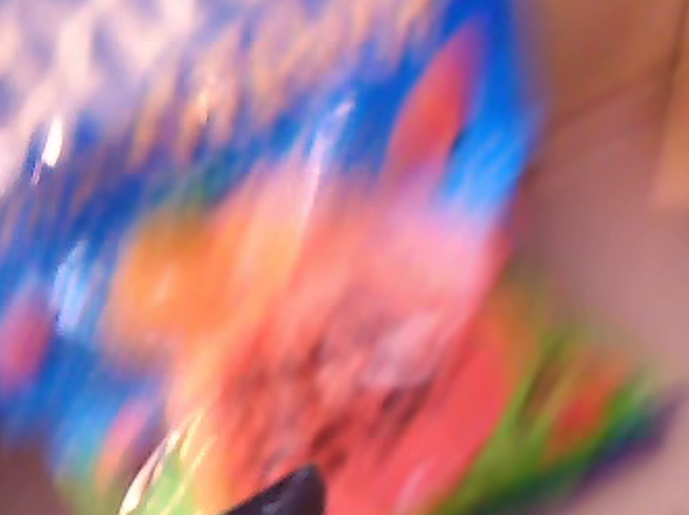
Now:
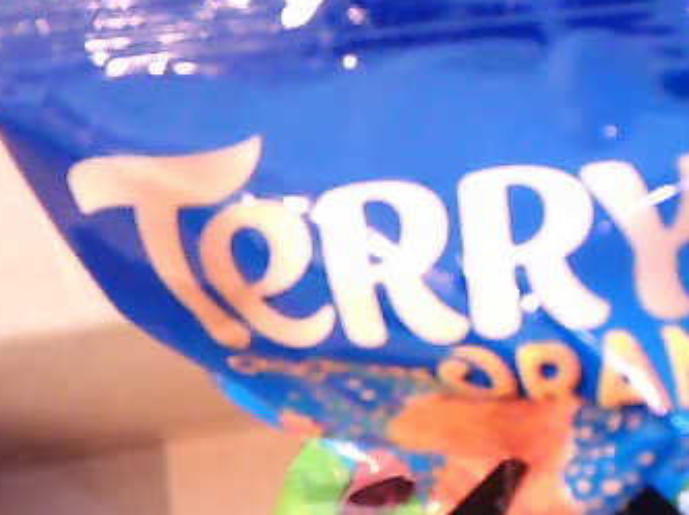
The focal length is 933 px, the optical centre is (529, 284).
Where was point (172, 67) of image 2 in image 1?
out of view
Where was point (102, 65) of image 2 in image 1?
out of view
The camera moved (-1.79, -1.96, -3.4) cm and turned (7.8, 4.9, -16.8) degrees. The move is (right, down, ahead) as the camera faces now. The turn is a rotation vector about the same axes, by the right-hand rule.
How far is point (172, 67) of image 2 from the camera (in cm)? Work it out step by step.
Match in image 1: out of view, so can't triangulate
Depth ≈ 8.6 cm
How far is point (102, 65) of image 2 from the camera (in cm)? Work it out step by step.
Match in image 1: out of view, so can't triangulate
Depth ≈ 8.5 cm
